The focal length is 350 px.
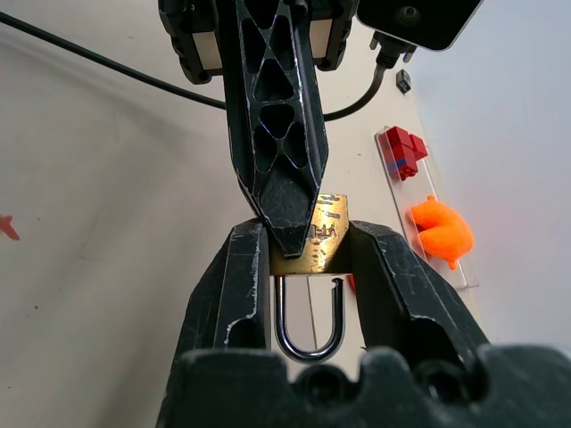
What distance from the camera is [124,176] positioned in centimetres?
23.2

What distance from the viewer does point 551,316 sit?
1.542ft

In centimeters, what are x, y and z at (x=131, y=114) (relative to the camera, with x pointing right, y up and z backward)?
(-10.7, 7.0, -25.2)

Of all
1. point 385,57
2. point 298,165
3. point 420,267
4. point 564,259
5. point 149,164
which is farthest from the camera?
point 564,259

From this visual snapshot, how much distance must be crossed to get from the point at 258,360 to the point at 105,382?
16.7cm

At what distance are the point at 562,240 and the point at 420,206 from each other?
0.205 meters

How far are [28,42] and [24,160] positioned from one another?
0.082 metres

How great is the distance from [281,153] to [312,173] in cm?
1.0

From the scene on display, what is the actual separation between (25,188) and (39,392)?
105mm

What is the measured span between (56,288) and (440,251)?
16.62 inches

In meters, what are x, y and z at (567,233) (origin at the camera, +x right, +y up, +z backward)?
(0.400, -0.030, -0.481)

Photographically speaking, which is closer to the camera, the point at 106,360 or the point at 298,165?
the point at 298,165

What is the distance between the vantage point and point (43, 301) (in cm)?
17.7

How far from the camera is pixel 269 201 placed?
0.100m

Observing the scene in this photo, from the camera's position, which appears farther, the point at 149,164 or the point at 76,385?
the point at 149,164

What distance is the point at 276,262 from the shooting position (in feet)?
0.336

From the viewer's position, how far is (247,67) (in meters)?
0.103

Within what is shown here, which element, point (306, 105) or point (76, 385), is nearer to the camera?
point (306, 105)

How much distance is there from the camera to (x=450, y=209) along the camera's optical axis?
1.602 ft

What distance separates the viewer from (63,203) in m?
0.200

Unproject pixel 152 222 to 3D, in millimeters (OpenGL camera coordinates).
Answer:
(-85, -7, -233)

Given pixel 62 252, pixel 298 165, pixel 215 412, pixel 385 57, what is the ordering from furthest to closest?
pixel 62 252 → pixel 385 57 → pixel 298 165 → pixel 215 412

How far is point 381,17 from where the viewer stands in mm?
139
